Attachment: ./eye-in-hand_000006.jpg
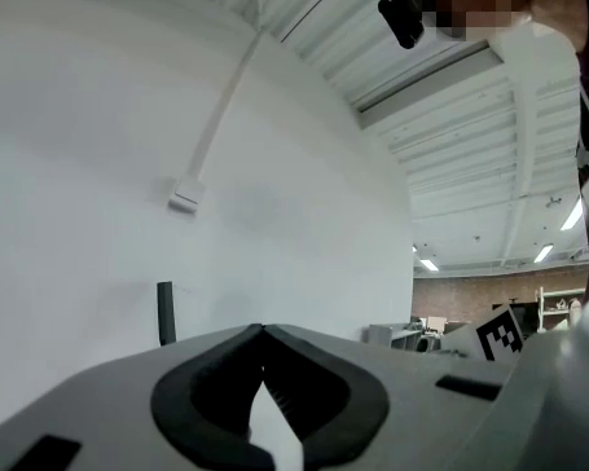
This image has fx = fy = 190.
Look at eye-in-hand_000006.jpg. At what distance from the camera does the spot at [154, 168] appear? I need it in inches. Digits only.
18.2

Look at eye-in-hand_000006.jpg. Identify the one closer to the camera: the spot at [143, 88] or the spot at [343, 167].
spot at [143, 88]

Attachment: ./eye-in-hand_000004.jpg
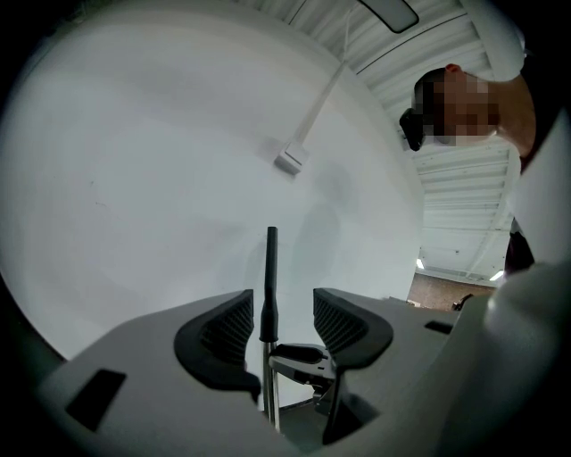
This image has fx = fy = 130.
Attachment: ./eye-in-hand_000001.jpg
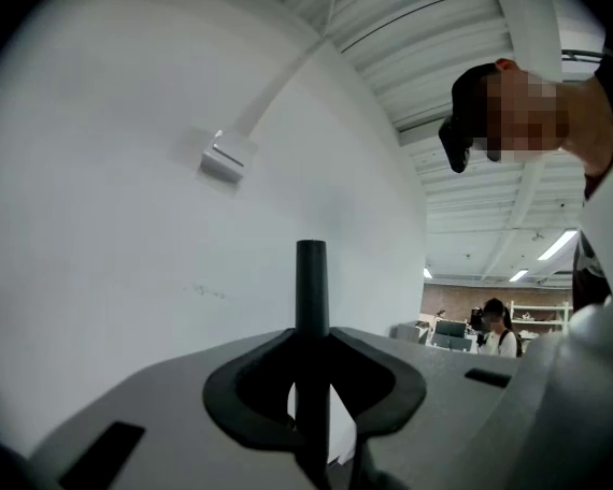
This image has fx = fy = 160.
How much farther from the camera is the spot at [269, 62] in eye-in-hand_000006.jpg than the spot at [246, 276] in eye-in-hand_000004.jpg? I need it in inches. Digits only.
20.1

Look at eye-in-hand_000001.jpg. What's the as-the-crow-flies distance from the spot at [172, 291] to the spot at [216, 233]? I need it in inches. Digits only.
5.2

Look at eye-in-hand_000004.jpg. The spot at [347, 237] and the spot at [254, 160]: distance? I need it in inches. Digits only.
19.1

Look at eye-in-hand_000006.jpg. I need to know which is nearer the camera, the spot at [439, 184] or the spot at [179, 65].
spot at [179, 65]

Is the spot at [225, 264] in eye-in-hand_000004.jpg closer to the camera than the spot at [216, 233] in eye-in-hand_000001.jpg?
No.

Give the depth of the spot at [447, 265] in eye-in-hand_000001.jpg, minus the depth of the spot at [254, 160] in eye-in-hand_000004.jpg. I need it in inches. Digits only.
151.8

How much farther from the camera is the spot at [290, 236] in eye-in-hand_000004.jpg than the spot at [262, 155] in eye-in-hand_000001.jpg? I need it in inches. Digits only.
2.9

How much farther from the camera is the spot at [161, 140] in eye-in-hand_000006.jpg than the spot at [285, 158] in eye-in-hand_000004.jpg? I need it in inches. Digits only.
4.0

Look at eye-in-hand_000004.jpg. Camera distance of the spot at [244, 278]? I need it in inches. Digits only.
14.5

